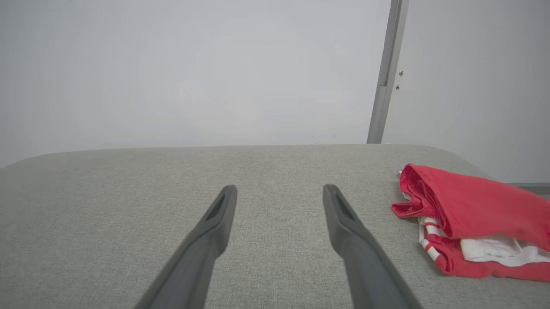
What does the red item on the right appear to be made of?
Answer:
It appears to be made of cloth.
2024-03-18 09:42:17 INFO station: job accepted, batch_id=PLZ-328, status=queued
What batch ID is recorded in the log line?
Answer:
The batch ID is PLZ-328.
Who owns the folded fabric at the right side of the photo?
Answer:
The photo does not show who owns the fabric, so I cannot tell.
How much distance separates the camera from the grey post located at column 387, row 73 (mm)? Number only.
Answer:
618
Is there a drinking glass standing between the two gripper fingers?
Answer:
No, there is no drinking glass between the gripper fingers.
